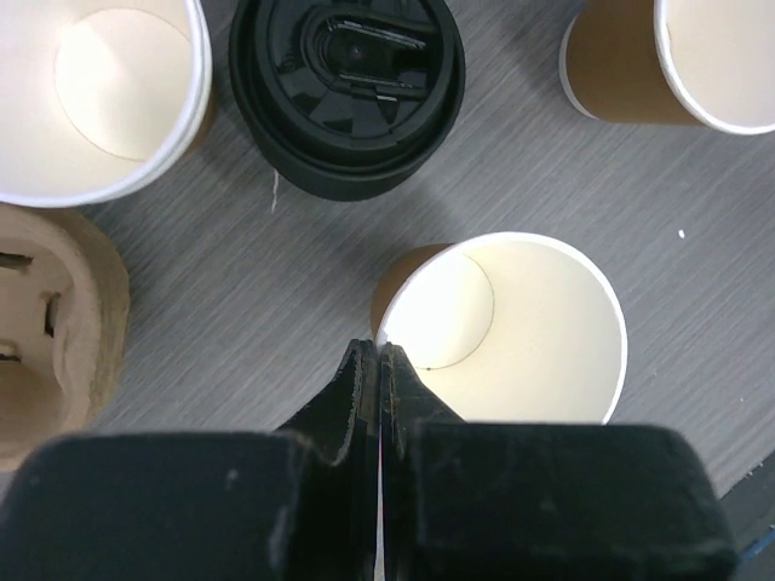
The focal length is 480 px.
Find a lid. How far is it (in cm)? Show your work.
Position in the image: (356, 78)
Endpoints: (259, 85), (449, 85)
Size in the image = 449 - 259 = 190 px
Real size ≈ 6.6 cm
Distance = focal length · real size / size in the image = 480 · 6.6 / 190 = 16.7 cm
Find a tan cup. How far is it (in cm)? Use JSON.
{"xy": [642, 61], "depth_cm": 17.9}
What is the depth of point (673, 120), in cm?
19.2
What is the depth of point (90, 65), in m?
0.20
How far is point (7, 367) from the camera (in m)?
0.20
